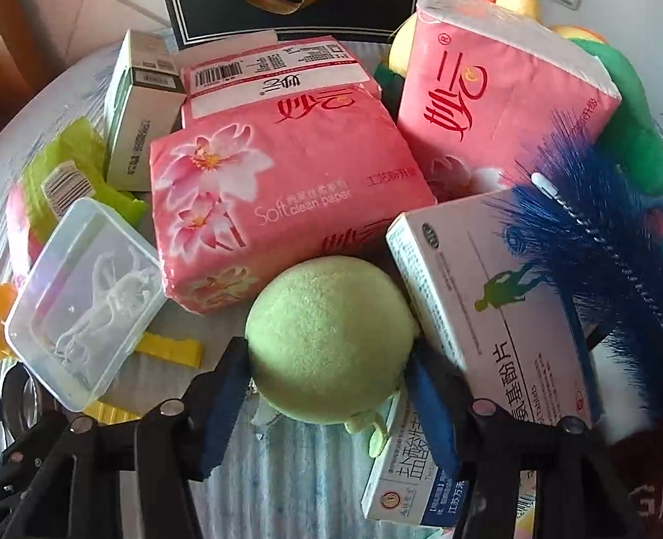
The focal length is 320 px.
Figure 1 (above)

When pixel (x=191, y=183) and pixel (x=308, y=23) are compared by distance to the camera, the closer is pixel (x=191, y=183).
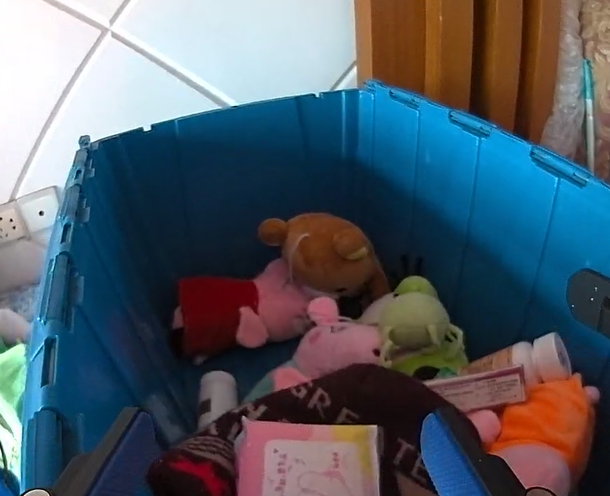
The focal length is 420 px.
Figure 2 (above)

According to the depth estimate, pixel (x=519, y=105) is 84 centimetres from the camera.
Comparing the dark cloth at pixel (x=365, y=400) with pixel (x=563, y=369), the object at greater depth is pixel (x=563, y=369).
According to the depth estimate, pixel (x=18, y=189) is 66 centimetres from the camera.
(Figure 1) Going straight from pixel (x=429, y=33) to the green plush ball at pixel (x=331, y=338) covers 11 centimetres.
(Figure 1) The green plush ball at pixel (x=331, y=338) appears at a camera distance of 10 centimetres.
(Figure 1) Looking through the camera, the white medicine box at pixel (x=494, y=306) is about 10 centimetres away.
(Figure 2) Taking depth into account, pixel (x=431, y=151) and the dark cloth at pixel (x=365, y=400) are 32 centimetres apart.
